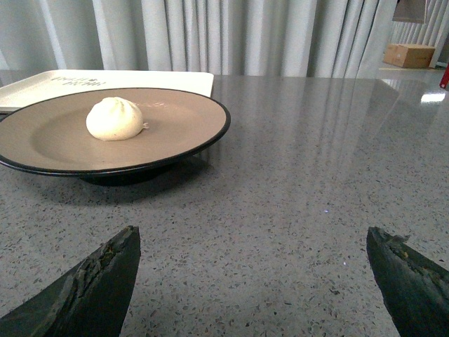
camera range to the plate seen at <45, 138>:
267 mm
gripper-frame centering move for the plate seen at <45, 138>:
181 mm to the left and 36 mm down
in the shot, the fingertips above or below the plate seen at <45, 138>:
below
